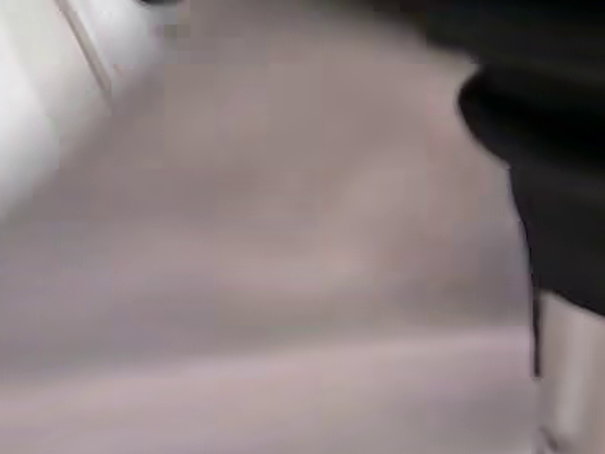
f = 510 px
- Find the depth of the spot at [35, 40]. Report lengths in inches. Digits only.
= 7.2
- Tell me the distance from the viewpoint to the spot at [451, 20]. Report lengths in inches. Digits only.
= 2.4
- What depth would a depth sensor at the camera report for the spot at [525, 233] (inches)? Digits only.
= 3.1
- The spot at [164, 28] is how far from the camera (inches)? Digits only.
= 7.2
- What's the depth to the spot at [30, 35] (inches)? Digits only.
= 7.2
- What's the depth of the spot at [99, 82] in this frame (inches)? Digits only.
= 7.5
